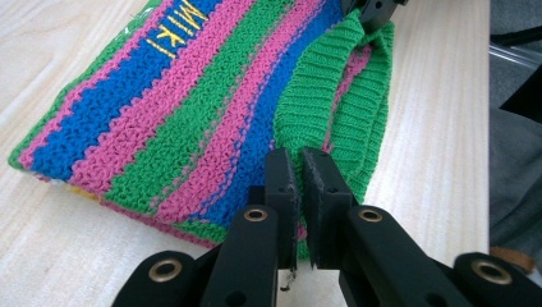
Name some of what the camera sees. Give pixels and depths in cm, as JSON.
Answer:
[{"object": "hem", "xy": [315, 95], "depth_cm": 11.5}]

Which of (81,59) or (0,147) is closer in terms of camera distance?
(0,147)

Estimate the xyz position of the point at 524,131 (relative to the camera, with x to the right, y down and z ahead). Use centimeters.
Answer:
(24.7, -2.2, 26.8)

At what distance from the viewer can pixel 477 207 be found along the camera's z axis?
0.132m

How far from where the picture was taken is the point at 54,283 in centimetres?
10.3

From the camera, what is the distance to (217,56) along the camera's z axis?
117mm

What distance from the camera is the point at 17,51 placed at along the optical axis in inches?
5.57

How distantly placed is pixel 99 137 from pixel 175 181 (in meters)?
0.027

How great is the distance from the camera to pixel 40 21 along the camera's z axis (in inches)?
5.93

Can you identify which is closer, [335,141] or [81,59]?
[335,141]

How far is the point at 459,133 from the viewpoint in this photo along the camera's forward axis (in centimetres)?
14.8

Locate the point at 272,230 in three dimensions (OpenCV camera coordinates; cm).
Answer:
(0.0, 1.8, 6.5)

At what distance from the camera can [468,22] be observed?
0.186 meters

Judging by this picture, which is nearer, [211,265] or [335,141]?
[211,265]

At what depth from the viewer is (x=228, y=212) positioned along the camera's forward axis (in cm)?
9.3

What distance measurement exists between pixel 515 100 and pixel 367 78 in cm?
39.1
